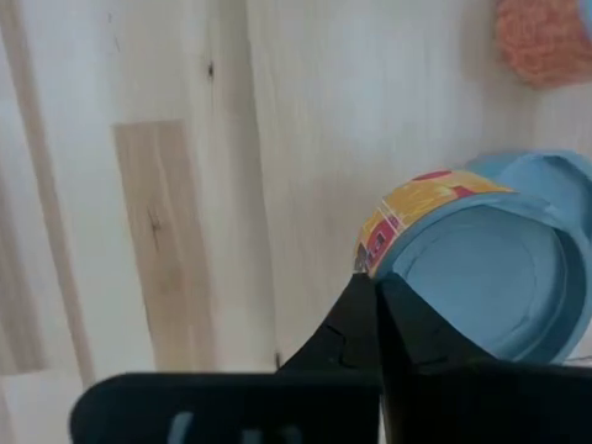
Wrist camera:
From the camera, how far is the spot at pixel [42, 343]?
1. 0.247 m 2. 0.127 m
1.

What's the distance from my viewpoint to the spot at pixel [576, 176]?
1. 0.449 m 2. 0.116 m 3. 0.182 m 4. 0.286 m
3.

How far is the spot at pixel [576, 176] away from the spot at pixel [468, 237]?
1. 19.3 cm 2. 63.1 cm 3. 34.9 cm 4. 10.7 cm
4.

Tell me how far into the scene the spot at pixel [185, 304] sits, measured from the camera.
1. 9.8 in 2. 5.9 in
1.

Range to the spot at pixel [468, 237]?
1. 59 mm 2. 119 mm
2.

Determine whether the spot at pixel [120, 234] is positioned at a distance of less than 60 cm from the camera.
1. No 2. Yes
2.

